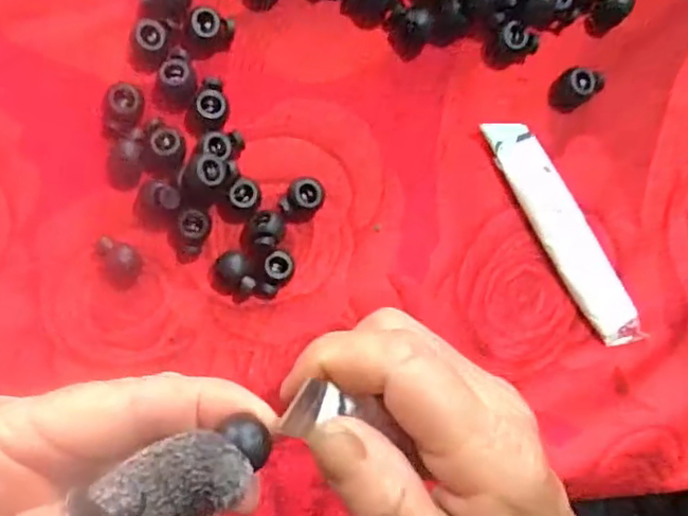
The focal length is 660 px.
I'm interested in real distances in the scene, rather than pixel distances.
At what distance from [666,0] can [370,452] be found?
10.35 inches

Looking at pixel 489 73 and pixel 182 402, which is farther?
pixel 489 73

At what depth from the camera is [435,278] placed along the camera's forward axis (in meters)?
0.290

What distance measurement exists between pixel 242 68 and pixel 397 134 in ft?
0.235

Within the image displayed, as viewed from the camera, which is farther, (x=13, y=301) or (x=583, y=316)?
(x=583, y=316)

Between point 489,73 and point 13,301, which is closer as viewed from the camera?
point 13,301

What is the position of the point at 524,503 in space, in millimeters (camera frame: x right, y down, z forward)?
(47, 64, 169)

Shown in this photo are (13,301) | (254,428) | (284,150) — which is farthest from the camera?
(284,150)

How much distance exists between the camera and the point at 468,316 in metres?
0.289

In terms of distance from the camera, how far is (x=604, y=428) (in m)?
0.294

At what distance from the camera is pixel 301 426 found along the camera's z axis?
0.175 m

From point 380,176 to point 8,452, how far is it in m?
0.188

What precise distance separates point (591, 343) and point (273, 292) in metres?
0.143

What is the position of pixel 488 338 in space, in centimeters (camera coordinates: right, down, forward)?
(6.2, 3.5, 28.8)

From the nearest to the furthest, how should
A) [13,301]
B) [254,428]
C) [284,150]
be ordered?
[254,428], [13,301], [284,150]

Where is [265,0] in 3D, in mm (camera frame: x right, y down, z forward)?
(-33, -105, 284)

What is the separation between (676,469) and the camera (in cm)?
30.5

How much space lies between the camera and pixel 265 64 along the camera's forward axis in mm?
284

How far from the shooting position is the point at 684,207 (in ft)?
1.024

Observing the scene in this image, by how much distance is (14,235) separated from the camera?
10.12 inches

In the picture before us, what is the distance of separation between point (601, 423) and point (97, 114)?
0.253m

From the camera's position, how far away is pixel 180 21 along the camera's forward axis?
268mm
